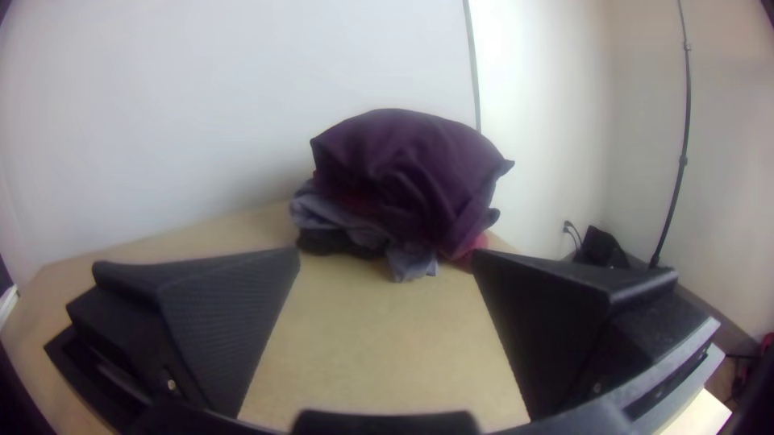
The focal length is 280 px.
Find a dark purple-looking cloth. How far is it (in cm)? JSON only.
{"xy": [409, 167], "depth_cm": 27.1}
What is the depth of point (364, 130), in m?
0.31
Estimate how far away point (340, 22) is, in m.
0.57
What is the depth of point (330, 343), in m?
0.22
